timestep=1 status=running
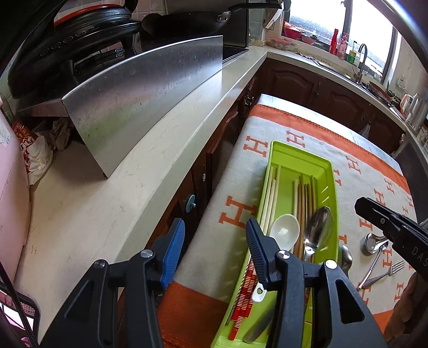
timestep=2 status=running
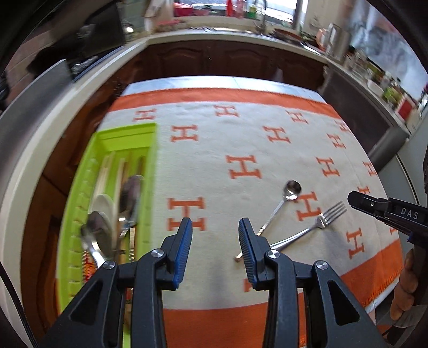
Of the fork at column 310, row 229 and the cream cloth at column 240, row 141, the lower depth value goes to the fork.
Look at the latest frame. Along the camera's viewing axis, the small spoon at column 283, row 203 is 21.9 cm out.
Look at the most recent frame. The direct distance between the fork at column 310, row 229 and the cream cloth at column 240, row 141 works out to 18.4 cm.
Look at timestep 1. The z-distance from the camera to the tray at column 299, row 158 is 25.5 cm.
